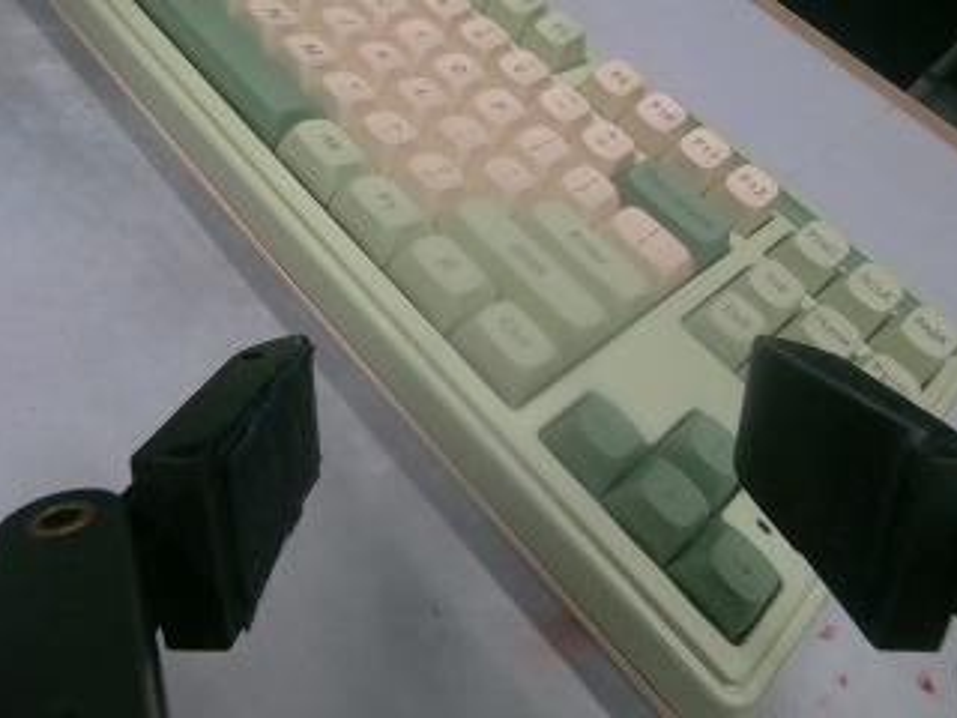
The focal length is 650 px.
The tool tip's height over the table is 0.049 m.
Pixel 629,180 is 0.033 m above the table.
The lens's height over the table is 0.137 m.
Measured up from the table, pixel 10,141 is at 0.000 m.
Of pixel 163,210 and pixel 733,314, pixel 733,314 is higher.
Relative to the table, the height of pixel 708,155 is 0.038 m.
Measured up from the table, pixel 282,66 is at 0.025 m.
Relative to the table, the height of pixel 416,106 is 0.030 m.
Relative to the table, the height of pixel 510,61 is 0.035 m.
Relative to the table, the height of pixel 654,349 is 0.025 m.
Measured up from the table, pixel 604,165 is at 0.032 m.
